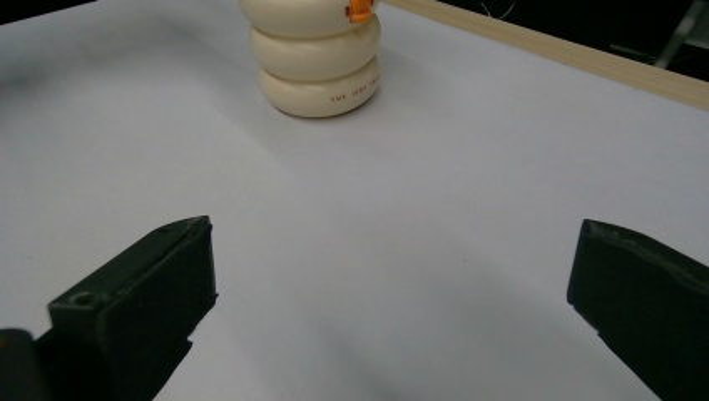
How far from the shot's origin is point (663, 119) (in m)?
0.274

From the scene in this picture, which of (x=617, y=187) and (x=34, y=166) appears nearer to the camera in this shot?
(x=617, y=187)

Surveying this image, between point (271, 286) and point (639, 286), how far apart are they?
16.4 centimetres

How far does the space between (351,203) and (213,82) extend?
0.205 metres

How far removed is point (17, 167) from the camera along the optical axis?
27.4 cm

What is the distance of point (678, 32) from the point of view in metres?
1.177

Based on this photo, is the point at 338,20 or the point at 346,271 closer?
the point at 346,271

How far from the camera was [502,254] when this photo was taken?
0.199 metres

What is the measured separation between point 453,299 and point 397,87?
20.3 cm

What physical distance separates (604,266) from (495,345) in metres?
0.108

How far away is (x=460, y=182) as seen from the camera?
0.237m

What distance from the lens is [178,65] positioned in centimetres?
36.8

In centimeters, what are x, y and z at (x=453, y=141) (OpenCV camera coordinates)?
(7.3, -4.4, 26.7)

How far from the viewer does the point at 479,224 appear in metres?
0.213

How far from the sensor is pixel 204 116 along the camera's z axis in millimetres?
306

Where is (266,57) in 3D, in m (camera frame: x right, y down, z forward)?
(-0.063, -0.103, 0.261)

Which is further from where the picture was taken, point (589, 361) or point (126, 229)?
point (126, 229)

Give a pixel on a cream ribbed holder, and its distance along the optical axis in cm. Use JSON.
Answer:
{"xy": [316, 62], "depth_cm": 25.4}
